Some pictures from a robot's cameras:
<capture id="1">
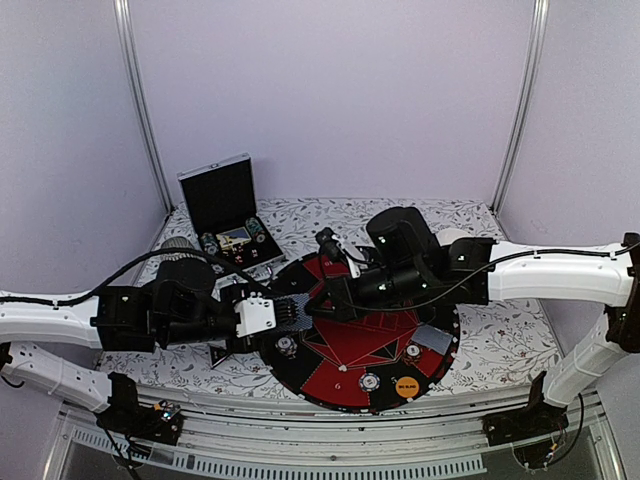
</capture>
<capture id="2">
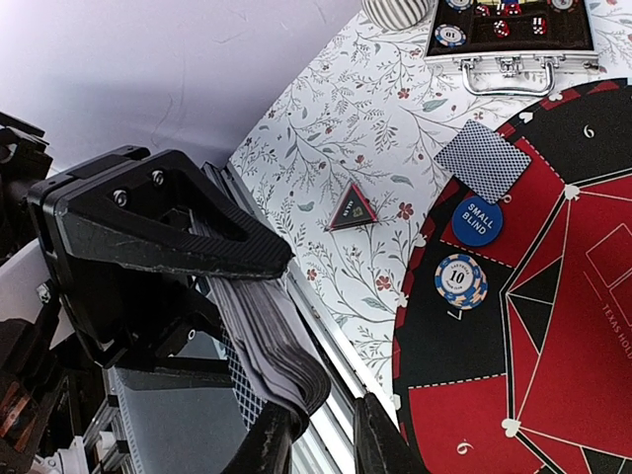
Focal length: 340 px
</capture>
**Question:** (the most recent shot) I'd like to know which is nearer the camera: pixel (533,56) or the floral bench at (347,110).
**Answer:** pixel (533,56)

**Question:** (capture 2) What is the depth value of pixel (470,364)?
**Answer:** around 0.247 metres

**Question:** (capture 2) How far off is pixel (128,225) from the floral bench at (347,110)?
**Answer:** around 0.398 metres

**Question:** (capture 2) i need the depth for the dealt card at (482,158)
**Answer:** around 0.298 metres

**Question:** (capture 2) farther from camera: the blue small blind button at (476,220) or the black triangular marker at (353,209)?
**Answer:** the black triangular marker

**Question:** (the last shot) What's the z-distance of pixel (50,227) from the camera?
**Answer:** around 0.095 metres

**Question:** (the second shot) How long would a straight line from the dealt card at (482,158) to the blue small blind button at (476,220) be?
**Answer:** around 0.067 metres

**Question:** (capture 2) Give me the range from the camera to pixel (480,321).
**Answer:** around 0.255 metres

